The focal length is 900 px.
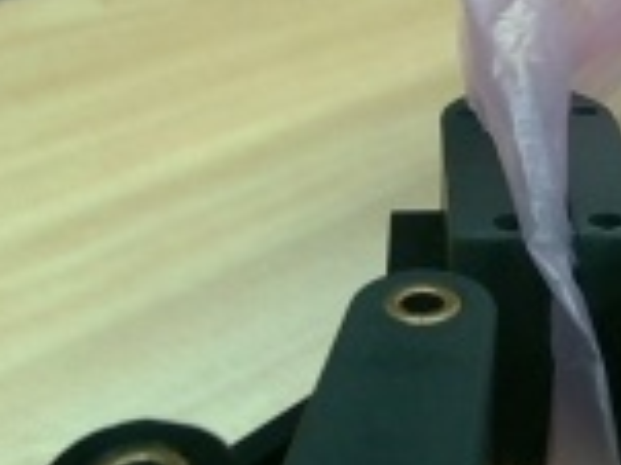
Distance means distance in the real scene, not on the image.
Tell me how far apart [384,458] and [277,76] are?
264mm

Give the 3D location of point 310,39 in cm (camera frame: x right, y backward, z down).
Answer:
(0.1, -32.8, -7.1)

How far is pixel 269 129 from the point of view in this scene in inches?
11.73

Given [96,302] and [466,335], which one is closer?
[466,335]

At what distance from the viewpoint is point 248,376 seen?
0.243 meters

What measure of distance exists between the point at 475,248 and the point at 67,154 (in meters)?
0.221

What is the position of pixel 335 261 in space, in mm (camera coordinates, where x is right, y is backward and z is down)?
(8, -267, 8)

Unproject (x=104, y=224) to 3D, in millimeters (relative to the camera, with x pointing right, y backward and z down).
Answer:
(-58, -270, -3)

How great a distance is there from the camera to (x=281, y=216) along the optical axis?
0.905ft

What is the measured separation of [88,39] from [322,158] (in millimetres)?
95

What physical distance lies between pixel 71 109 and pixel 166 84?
31mm

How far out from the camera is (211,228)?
10.68 inches

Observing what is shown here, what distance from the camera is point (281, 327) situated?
0.252m

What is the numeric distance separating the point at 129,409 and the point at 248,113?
0.358ft

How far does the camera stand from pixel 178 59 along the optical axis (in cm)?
31.5

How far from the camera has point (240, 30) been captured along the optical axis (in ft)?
1.075

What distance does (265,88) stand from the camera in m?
0.310

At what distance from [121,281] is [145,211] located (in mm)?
25

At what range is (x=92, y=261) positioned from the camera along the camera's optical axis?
262mm
